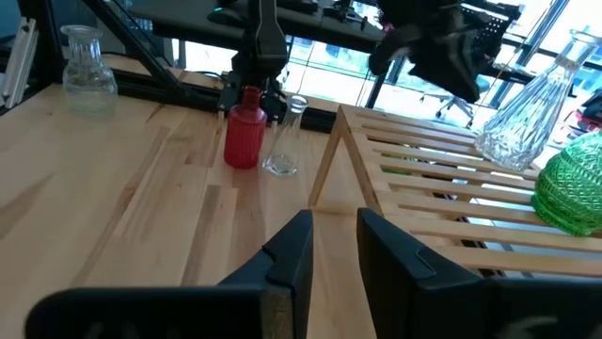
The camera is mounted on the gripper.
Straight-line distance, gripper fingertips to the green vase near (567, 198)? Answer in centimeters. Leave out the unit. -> 25.8
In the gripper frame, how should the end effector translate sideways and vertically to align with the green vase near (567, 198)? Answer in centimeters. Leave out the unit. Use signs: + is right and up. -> 21.1, -5.7
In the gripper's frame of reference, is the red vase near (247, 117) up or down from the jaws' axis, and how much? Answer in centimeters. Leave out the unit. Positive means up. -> -3.2
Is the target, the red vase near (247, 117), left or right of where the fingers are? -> left
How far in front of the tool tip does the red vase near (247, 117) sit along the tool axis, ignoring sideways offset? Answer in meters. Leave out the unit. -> 0.364
